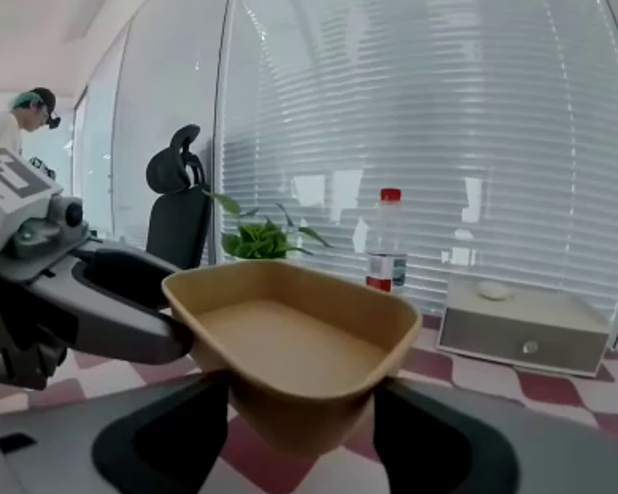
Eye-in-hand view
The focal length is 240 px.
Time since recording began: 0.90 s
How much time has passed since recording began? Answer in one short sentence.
0.90 s have passed since recording began.
I'd like the distance from the camera to the container at 293,332.
14.0 centimetres
Distance from camera: which is greater, pixel 451,340 or pixel 415,278?
Pixel 415,278
What's the z-distance of pixel 475,215 from the camera?
40.4 centimetres
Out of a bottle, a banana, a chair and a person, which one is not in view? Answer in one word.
Banana
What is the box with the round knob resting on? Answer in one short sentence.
It is resting on a red and white checkered surface.
depth of the office chair at 177,199
64.2 centimetres
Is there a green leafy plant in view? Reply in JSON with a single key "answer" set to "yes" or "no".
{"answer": "yes"}
